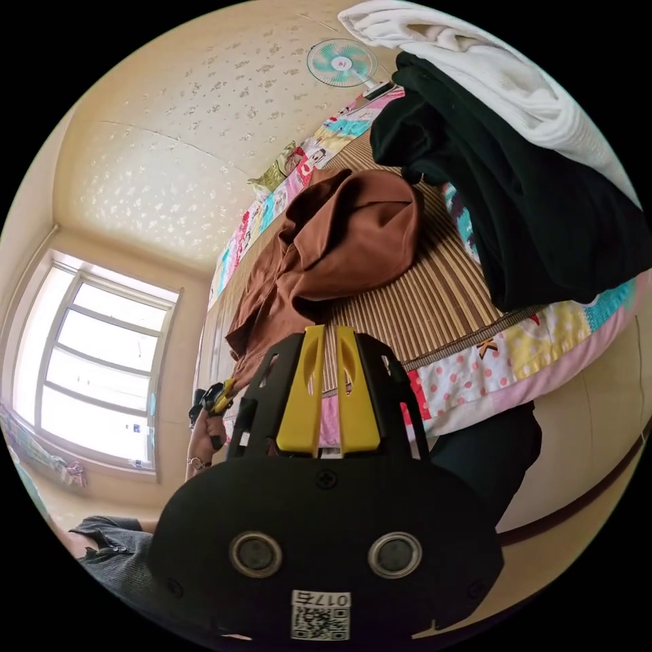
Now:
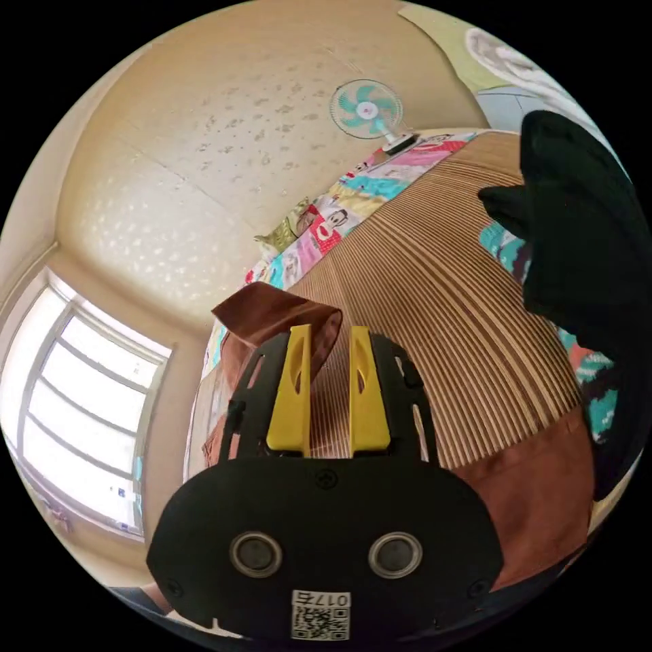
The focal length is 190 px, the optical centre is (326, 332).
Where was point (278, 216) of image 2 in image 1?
[268, 159]
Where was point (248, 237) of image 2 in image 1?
[242, 181]
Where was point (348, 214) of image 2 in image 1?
[325, 152]
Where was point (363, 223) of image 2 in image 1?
[334, 157]
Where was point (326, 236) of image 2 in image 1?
[307, 171]
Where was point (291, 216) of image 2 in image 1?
[279, 159]
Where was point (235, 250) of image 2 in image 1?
[231, 195]
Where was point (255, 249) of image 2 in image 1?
[249, 191]
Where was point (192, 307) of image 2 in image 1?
[195, 252]
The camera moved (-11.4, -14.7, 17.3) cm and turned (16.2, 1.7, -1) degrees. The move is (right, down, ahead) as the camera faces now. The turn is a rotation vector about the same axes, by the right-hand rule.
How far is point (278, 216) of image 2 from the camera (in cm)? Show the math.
Same point in image 1: (268, 159)
Lens distortion: too large to triangulate
Depth ≈ 127.5 cm
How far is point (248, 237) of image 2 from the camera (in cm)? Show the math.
Same point in image 1: (242, 181)
Lens distortion: too large to triangulate
Depth ≈ 135.7 cm
